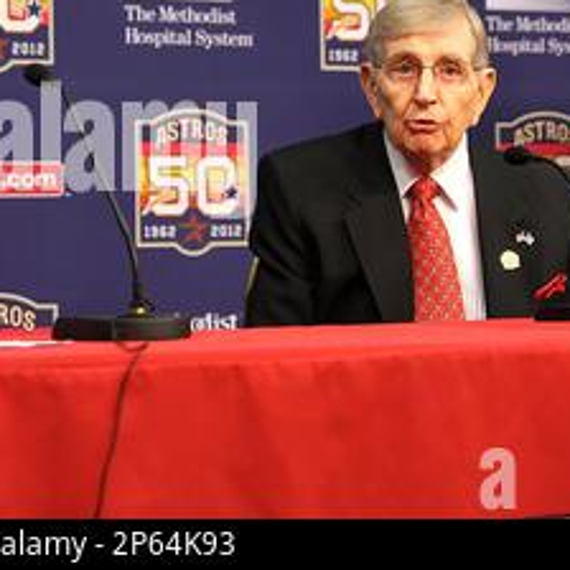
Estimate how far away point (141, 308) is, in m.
5.604
